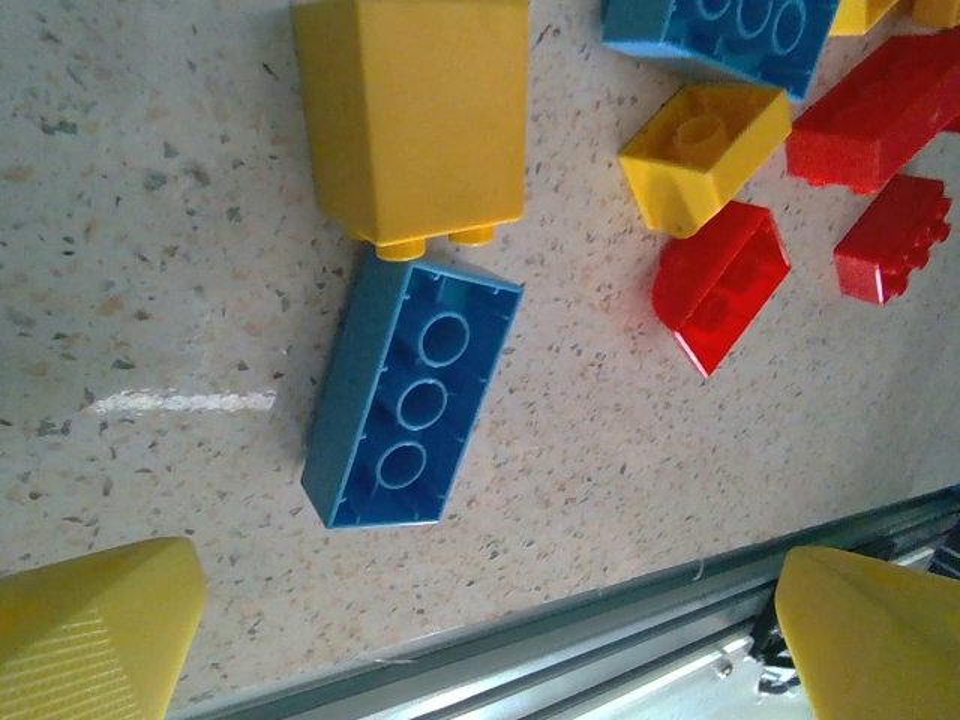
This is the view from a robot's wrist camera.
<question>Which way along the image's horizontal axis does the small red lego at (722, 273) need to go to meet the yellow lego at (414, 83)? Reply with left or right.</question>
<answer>left</answer>
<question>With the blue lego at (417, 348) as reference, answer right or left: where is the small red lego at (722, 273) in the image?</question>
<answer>right</answer>
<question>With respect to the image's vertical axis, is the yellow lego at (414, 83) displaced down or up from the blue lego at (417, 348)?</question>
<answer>up</answer>
